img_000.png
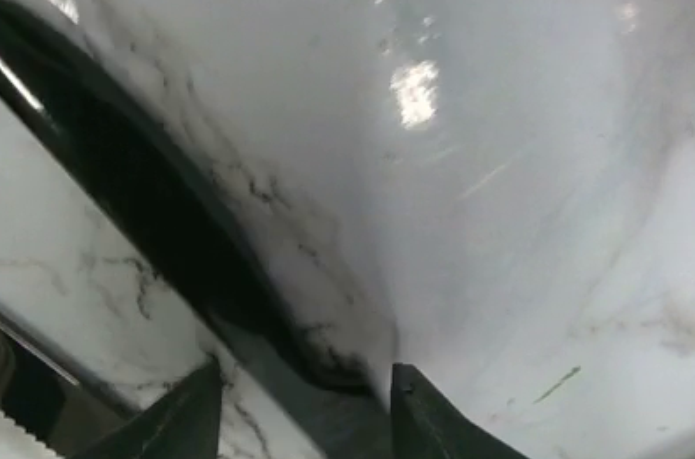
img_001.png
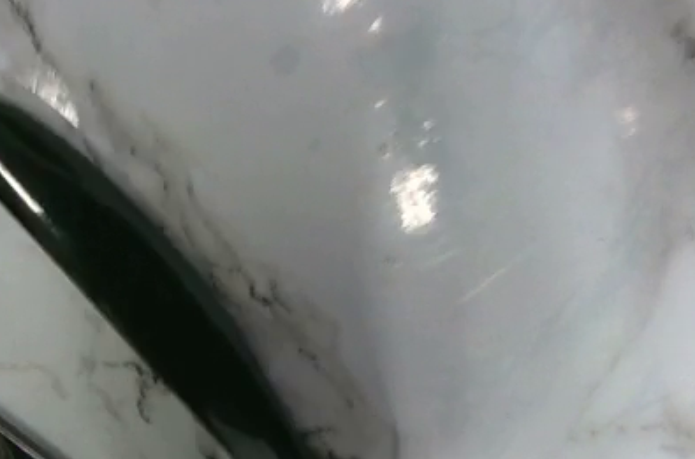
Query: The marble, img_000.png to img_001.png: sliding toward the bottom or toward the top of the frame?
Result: toward the bottom
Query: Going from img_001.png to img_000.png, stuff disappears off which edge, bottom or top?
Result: top
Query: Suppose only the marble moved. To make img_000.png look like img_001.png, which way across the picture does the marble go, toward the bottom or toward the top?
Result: toward the bottom
